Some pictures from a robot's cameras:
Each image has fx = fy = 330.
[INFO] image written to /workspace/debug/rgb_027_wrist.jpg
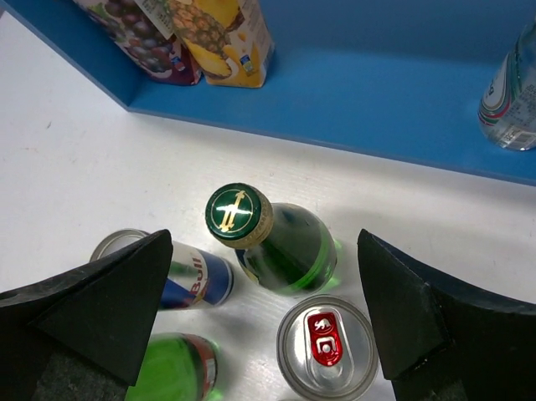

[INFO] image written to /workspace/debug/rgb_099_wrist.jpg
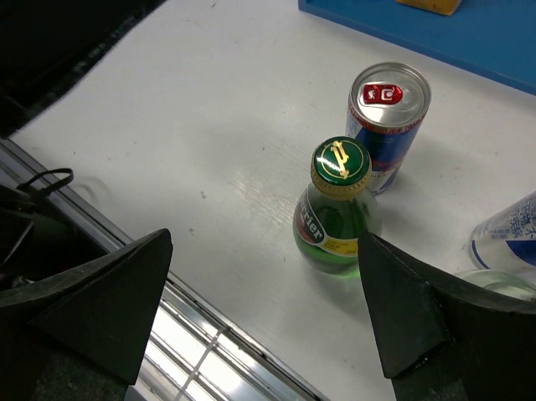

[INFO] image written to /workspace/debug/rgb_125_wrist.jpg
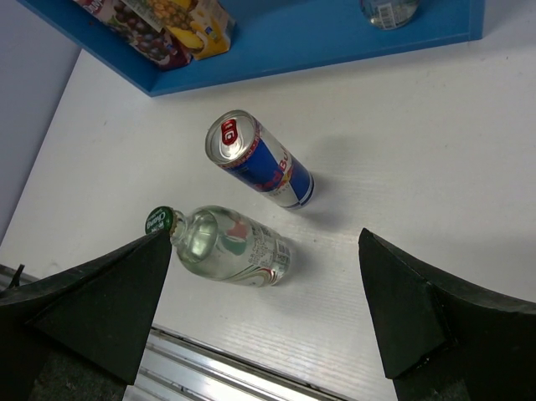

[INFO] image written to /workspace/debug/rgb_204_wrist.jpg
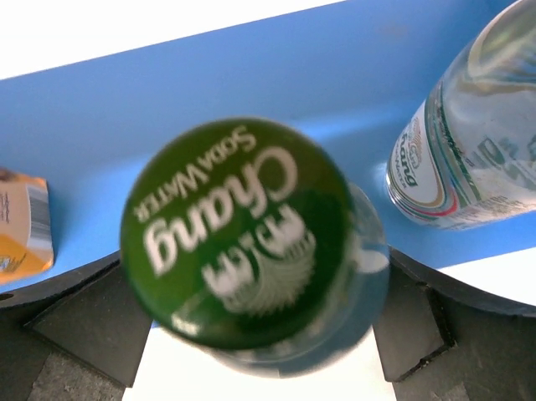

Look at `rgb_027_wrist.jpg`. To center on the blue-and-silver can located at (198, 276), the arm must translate left.
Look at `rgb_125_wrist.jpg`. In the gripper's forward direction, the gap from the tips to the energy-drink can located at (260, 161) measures 0.125 m.
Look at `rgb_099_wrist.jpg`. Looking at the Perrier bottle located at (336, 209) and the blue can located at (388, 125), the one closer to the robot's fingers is the Perrier bottle.
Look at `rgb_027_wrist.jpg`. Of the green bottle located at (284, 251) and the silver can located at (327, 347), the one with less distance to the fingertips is the green bottle.
